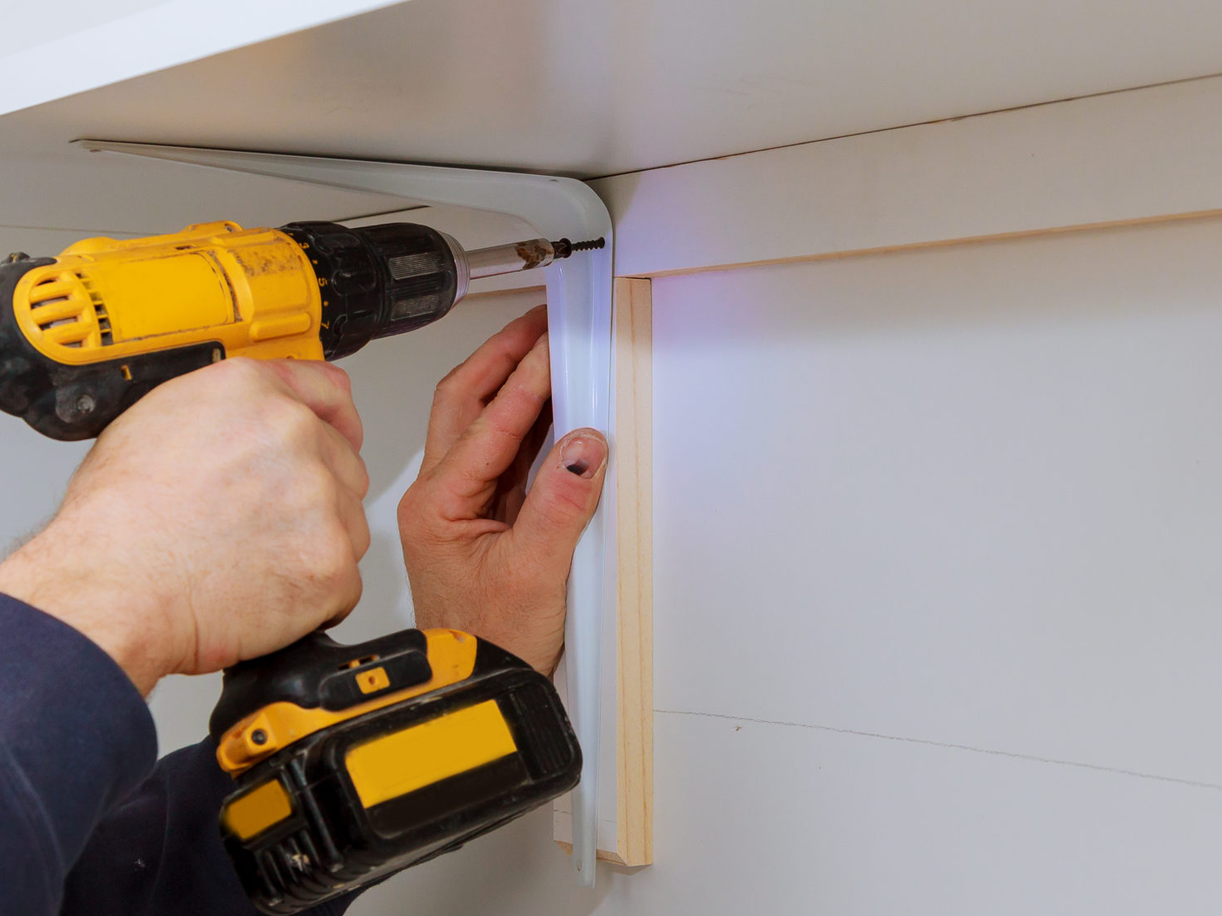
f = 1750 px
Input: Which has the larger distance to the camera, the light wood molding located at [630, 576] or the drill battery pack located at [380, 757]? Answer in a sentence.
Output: Between the light wood molding located at [630, 576] and the drill battery pack located at [380, 757], the greater distance from the camera belongs to the light wood molding.
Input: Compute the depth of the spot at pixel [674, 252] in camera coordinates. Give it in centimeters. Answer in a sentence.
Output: In camera coordinates, the spot at pixel [674, 252] has a depth of 59.9 centimeters.
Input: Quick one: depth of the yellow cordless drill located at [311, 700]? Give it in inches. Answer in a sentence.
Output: Seen from the camera, the yellow cordless drill located at [311, 700] lies at a depth of 20.2 inches.
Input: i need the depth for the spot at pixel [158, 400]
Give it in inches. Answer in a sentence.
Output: The spot at pixel [158, 400] lies at roughly 19.2 inches from the camera.
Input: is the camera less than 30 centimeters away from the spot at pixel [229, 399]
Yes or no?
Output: No.
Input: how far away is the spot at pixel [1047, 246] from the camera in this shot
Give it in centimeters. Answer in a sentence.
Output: From the viewpoint of this photo, the spot at pixel [1047, 246] is 52.0 centimeters away.
